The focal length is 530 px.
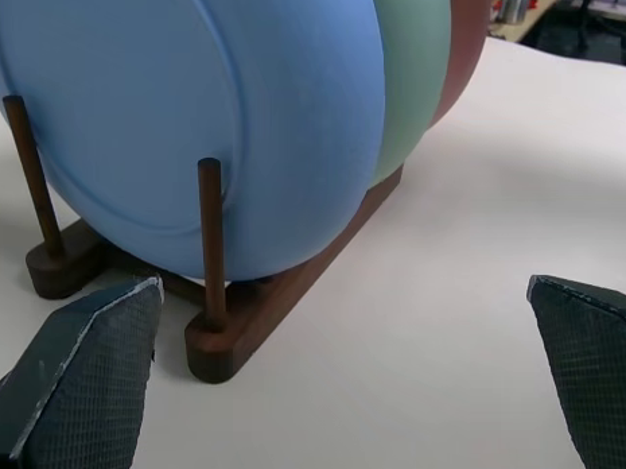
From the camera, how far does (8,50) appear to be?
20.3 cm

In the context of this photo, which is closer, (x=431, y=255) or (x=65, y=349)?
(x=65, y=349)

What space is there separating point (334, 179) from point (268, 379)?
9.0 centimetres

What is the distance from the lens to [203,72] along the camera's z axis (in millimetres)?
162

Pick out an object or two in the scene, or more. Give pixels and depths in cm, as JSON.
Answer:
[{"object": "blue plate", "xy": [170, 85], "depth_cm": 17.1}, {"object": "green plate", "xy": [412, 45], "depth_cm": 20.6}]

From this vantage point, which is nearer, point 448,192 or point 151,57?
point 151,57

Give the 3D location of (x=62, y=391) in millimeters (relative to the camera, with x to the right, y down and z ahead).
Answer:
(-30, 19, 62)

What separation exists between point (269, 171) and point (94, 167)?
3.37 inches

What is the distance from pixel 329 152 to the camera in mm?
167

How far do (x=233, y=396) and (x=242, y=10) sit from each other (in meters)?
0.140

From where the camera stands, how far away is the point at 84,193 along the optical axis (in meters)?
0.227

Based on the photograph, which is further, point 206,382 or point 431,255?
point 431,255

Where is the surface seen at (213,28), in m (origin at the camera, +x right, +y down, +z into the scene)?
(-0.028, -0.058, 0.152)

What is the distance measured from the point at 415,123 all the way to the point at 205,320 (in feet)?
0.397

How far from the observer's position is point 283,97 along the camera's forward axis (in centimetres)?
15.7

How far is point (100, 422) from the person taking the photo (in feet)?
0.233

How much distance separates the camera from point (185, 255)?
0.217 metres

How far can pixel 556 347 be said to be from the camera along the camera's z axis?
9.3 cm
